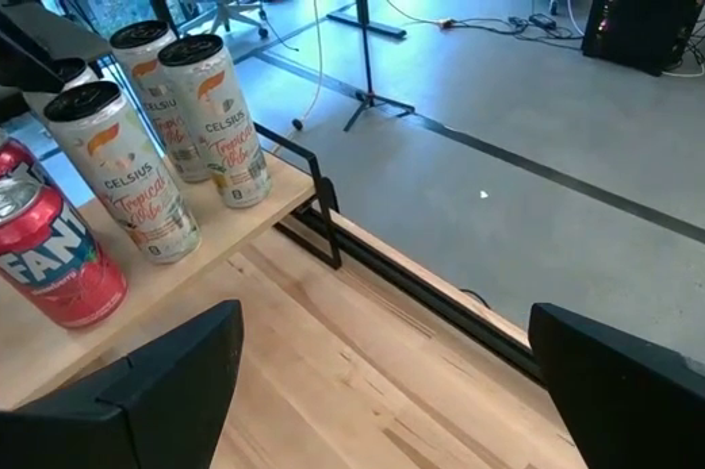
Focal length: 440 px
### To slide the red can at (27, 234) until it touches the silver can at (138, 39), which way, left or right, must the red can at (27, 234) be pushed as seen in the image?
Right.

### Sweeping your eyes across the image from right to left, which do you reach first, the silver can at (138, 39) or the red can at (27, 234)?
The silver can.

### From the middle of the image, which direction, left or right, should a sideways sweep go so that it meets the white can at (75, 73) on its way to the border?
Left.

